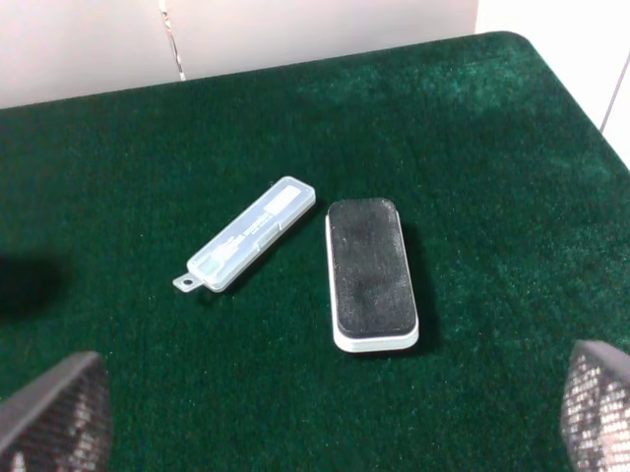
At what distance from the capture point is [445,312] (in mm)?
444

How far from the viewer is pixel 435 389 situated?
0.40 meters

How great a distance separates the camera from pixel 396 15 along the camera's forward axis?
2.359ft

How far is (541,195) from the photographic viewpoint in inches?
20.39

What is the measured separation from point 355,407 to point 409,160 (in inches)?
9.77

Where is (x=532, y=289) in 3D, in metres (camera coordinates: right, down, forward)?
(0.162, 0.040, 0.454)

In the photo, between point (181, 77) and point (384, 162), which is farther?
point (181, 77)

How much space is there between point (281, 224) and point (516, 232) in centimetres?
19.2

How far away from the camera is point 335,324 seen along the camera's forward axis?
0.41 metres

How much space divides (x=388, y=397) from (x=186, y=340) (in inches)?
5.94

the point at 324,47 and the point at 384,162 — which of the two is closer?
the point at 384,162

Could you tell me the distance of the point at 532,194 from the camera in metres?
0.52

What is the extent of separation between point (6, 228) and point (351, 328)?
0.32m

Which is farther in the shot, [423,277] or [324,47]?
[324,47]

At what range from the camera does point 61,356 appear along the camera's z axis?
435 mm

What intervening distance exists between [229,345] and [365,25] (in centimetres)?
45.4

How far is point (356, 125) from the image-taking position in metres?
0.59

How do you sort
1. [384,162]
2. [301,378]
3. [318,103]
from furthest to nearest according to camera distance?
[318,103] > [384,162] > [301,378]

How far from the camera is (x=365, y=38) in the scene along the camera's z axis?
73.2 cm

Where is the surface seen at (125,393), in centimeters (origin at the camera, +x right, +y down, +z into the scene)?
(-13.1, 10.8, 41.4)

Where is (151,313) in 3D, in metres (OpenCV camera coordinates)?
(-0.126, 0.058, 0.456)

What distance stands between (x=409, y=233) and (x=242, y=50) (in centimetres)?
35.0

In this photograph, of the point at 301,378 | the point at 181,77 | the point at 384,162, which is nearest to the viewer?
the point at 301,378
